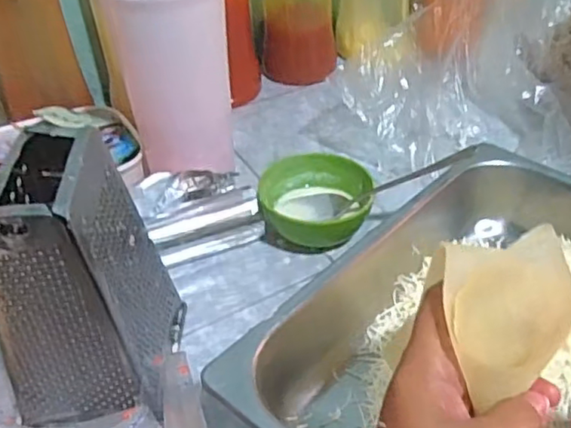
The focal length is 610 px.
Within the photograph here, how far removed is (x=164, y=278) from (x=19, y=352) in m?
0.109

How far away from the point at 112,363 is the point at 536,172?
34.1 centimetres

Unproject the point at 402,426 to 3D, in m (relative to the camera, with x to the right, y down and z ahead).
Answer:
(0.047, 0.085, 0.234)

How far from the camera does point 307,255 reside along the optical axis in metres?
0.497

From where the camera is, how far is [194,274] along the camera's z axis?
0.488 m

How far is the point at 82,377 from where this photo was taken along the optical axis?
353 millimetres

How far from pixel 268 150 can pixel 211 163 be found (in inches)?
4.17

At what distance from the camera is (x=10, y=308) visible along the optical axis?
1.050 ft

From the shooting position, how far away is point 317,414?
380 mm

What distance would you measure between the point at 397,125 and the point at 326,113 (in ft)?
0.403

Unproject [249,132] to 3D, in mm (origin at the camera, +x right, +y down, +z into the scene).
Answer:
(-35, -83, 642)

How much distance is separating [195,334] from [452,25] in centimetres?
38.2

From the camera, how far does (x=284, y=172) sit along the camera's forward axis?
0.527 metres

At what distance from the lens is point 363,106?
551mm

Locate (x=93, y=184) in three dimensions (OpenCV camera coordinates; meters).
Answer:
(-0.099, -0.014, 0.327)

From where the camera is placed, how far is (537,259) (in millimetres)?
260

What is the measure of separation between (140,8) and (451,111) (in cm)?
33.4

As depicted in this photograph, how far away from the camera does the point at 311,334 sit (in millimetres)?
407
